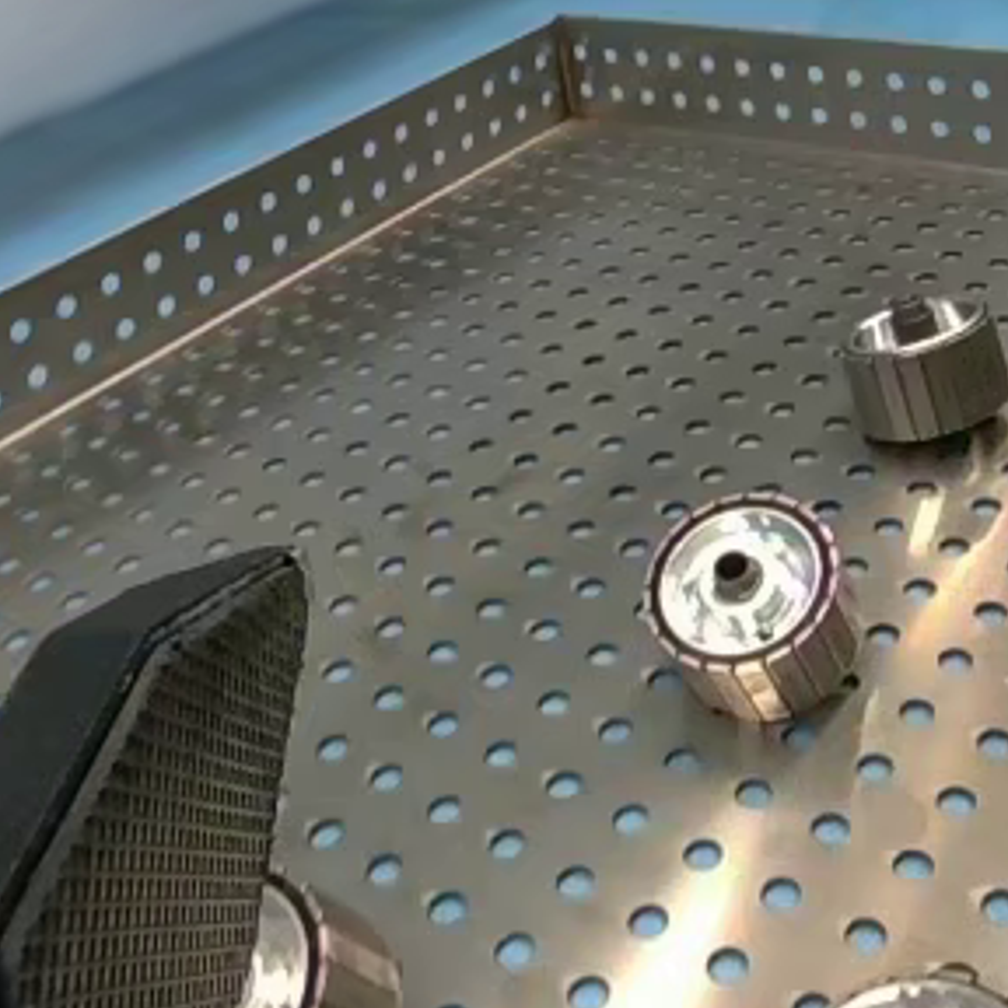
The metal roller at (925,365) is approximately 0.033 meters in width.
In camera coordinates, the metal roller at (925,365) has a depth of 0.301 meters.
